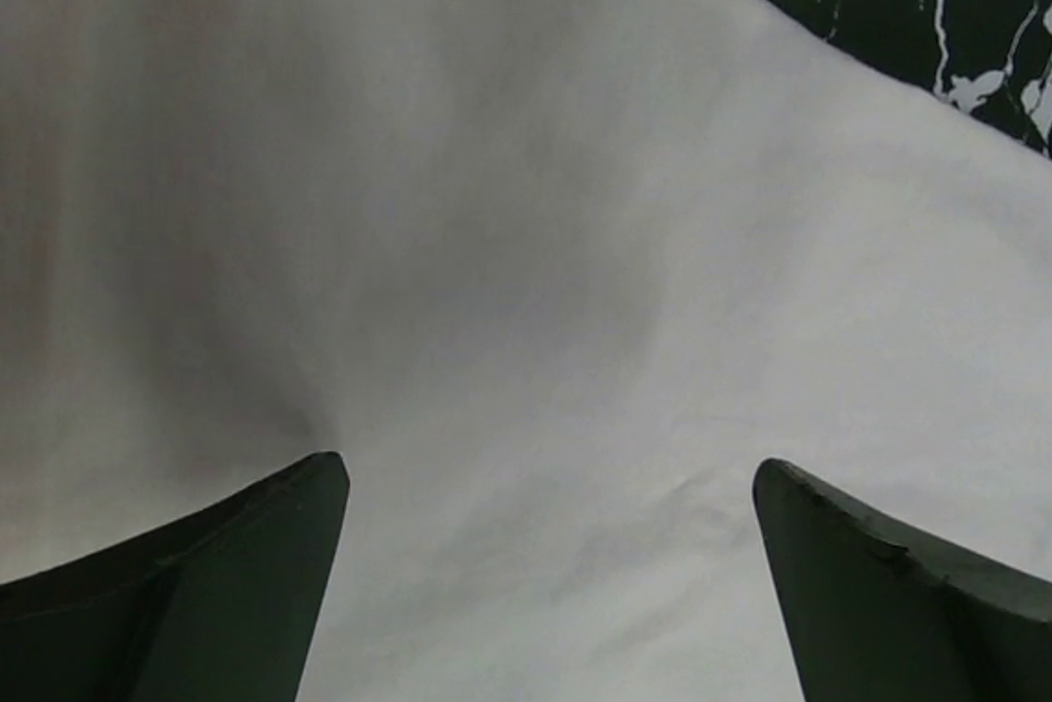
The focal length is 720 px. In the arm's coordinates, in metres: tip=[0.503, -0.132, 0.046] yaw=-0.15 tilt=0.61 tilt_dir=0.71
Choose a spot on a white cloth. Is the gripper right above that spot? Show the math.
White cloth: at (522, 222)
Where the gripper would land: (500, 419)
Error right in the picture ≈ 0.005 m
Error up in the picture ≈ 0.046 m
Picture right, in the arm's axes = (cos(yaw), sin(yaw)) = (cos(-0.15), sin(-0.15)) = (0.989, -0.149)
Picture up, in the arm's axes = (-sin(yaw), cos(yaw)) = (0.149, 0.989)
Move = error right × picture right + error up × picture up = 0.005 × (0.989, -0.149) + 0.046 × (0.149, 0.989) = (0.012, 0.045) m
New position = tip + move = (0.503, -0.132) + (0.012, 0.045) = (0.515, -0.087) m
Distance to move = √(0.012² + 0.045²) = 0.047 m
Lined up (within 0.02 m)? 0.047 ≥ 0.02, so no
